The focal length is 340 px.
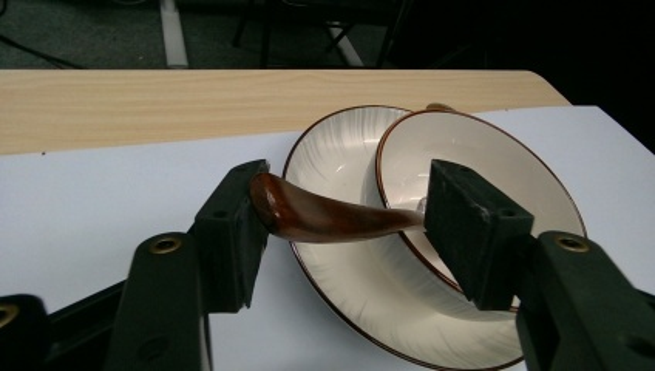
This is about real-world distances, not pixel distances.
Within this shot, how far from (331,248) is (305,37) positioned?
147.2 centimetres

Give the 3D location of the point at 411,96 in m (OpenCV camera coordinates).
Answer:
(0.088, -0.094, 0.353)

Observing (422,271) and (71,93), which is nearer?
(422,271)

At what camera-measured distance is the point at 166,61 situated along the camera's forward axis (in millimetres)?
1206

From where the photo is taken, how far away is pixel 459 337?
174 millimetres

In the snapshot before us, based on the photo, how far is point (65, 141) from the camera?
0.736ft

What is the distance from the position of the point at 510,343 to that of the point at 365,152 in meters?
0.148

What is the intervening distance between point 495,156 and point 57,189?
0.249 metres

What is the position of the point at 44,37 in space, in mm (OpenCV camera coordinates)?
(-950, -495, 1116)

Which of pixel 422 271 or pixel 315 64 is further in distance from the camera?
pixel 315 64

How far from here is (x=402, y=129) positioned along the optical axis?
0.178 m

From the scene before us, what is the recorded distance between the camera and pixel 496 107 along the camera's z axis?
0.394 m

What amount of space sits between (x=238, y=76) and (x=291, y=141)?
0.107m

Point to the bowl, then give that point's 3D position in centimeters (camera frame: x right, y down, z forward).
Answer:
(481, 155), at (9.3, -1.8, 20.3)

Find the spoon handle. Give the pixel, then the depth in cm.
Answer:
[325,217], 7.7 cm

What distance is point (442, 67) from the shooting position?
4.310 feet

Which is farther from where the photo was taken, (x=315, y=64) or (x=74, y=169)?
(x=315, y=64)

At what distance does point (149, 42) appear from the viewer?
1240 mm

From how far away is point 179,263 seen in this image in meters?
0.064
